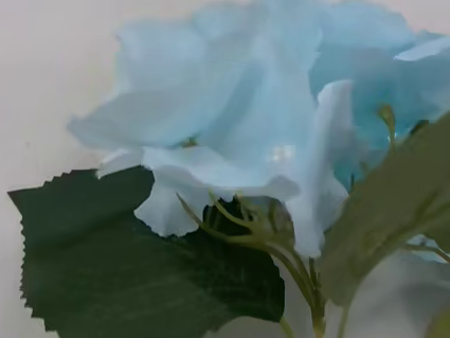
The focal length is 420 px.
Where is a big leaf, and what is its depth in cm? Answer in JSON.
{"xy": [86, 262], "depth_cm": 15.2}
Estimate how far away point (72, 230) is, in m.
0.15
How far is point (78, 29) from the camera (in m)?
0.19
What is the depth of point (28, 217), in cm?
16.3
